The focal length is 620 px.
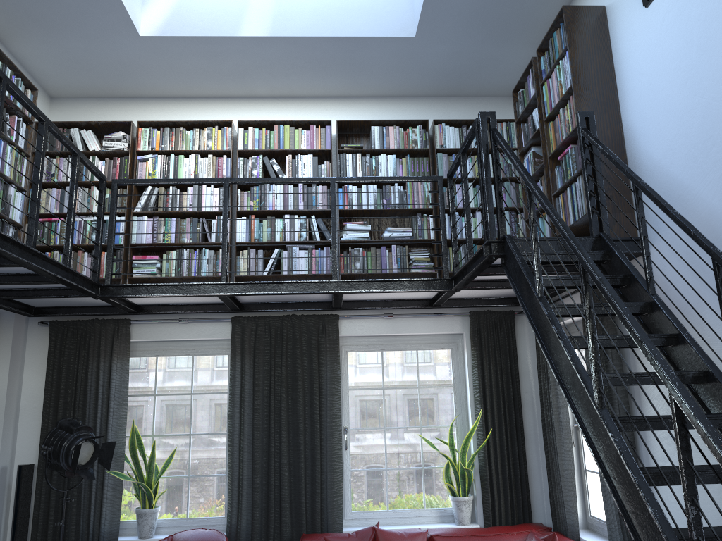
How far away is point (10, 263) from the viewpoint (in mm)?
3540

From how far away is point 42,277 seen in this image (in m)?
4.09

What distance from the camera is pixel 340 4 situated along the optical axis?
204 inches

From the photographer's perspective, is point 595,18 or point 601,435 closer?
point 601,435

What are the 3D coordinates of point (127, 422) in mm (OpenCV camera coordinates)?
(-2025, 1534, 5414)

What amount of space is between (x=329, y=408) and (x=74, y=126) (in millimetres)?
3429

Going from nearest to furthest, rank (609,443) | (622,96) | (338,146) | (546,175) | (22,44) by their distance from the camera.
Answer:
(609,443)
(622,96)
(546,175)
(22,44)
(338,146)

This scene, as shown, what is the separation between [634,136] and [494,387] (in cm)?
251

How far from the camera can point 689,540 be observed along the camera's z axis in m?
1.79

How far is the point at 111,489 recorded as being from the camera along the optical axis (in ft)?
16.5

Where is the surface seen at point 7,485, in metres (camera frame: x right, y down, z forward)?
(-2.85, 1.94, 5.04)

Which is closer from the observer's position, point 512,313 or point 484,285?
point 484,285

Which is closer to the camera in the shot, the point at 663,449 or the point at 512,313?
the point at 663,449

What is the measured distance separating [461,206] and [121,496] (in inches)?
148

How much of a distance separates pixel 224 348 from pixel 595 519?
333cm

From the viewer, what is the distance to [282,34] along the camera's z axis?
16.7 ft

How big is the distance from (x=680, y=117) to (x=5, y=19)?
4738mm

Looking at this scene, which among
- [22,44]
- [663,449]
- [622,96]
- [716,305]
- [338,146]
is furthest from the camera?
[338,146]

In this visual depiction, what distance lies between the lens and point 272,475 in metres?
5.11

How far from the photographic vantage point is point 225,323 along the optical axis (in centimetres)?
552

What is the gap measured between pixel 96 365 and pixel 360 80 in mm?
3425

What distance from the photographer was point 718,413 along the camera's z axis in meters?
2.57

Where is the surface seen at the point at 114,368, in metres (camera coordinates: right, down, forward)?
(-2.10, 1.05, 5.31)
